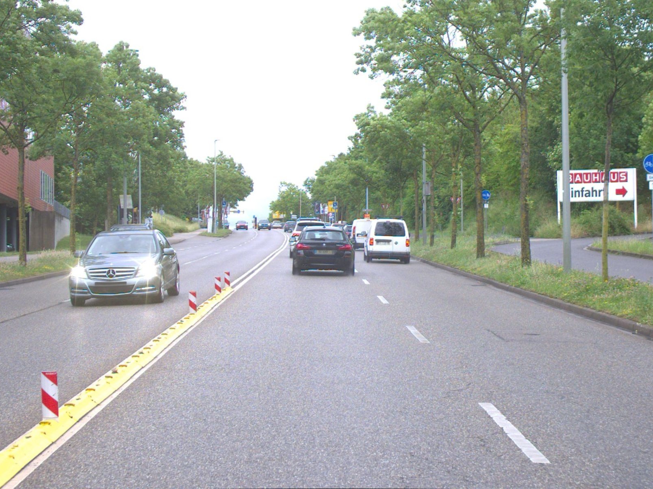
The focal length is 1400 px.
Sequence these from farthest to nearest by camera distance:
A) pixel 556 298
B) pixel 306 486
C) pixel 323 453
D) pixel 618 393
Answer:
pixel 556 298
pixel 618 393
pixel 323 453
pixel 306 486

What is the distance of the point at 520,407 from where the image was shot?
39.3ft

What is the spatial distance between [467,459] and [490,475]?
1.76 ft

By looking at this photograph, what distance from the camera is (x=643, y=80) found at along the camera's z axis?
26.3 metres

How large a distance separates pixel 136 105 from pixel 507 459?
4812 cm

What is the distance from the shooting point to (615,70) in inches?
1017

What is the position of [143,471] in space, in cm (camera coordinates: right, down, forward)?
(-113, 140, 866)

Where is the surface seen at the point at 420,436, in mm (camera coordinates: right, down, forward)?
(677, 1370, 10043)

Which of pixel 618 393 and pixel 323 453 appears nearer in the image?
pixel 323 453

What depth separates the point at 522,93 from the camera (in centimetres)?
4538

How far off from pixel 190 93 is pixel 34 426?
5733 centimetres

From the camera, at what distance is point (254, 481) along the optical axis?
8281 mm

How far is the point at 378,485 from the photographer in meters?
8.28

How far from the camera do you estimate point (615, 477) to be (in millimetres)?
8581

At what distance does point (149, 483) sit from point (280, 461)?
102 centimetres

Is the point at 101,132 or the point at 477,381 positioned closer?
the point at 477,381

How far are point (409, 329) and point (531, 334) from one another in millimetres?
1809

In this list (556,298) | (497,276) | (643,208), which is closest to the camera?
(556,298)

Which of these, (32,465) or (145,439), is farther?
(145,439)

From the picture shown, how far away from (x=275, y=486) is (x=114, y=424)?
2742 mm

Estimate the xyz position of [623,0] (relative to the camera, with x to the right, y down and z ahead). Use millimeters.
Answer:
(5477, -4471, 25781)

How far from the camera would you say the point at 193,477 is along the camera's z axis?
846cm

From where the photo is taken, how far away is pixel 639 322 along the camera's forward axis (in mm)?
21167
